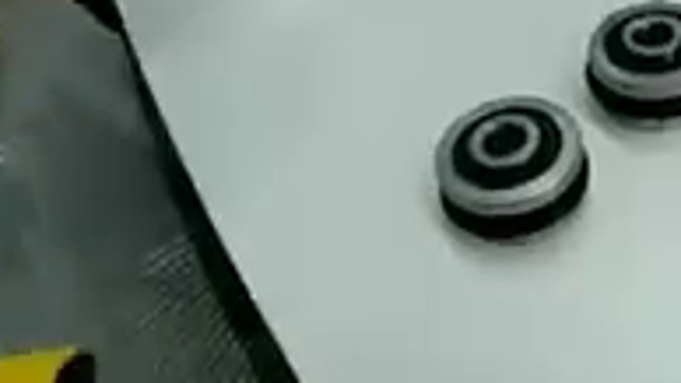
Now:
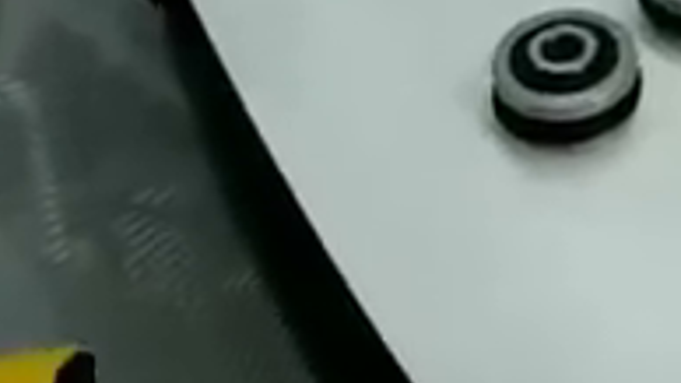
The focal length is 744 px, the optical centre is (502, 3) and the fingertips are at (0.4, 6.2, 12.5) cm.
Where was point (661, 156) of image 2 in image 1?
[616, 236]
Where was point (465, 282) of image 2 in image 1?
[417, 380]
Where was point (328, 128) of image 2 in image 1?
[285, 225]
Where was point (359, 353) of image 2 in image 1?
out of view
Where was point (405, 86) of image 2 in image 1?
[360, 180]
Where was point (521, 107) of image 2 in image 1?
[467, 203]
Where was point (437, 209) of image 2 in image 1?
[389, 306]
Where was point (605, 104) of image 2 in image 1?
[553, 193]
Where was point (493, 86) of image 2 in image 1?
[438, 184]
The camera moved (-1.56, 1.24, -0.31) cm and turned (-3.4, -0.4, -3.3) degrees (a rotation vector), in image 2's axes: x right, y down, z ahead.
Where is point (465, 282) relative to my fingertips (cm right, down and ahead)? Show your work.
In image 1: (417, 380)
Lens distortion: too large to triangulate
Estimated depth ≈ 17.7 cm
Right of the camera ≈ -0.9 cm
Down from the camera ≈ 7.0 cm
Offset = (right, down, depth) − fingertips = (-0.9, 7.0, 17.7) − (0.4, 6.2, 12.5) = (-1.3, 0.8, 5.2) cm
Would the fingertips close on that exact spot? no
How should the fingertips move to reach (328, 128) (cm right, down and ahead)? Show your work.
In image 1: (285, 225)
Lens distortion: too large to triangulate
Estimated depth ≈ 22.6 cm
Right of the camera ≈ -5.5 cm
Down from the camera ≈ 3.9 cm
Offset = (right, down, depth) − fingertips = (-5.5, 3.9, 22.6) − (0.4, 6.2, 12.5) = (-5.9, -2.3, 10.1) cm
Would the fingertips close on that exact spot? no
